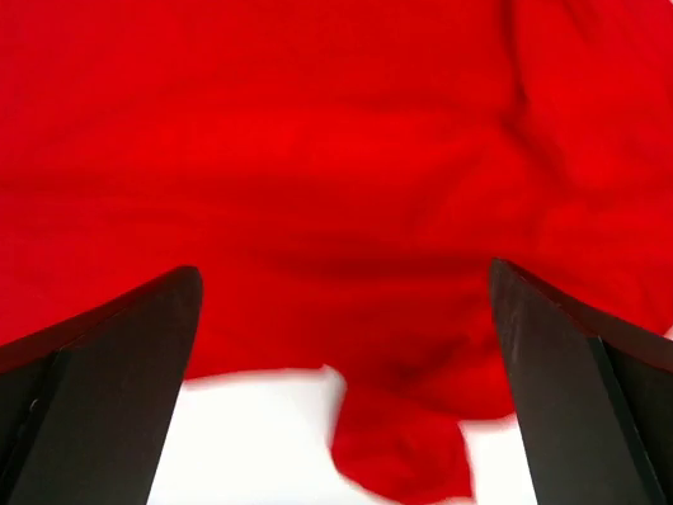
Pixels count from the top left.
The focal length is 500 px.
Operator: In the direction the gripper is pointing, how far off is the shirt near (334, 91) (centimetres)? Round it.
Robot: 14 centimetres
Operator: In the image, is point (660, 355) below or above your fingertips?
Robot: below
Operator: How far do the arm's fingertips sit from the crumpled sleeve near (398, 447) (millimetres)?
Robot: 223 millimetres
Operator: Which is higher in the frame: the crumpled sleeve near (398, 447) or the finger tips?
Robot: the finger tips
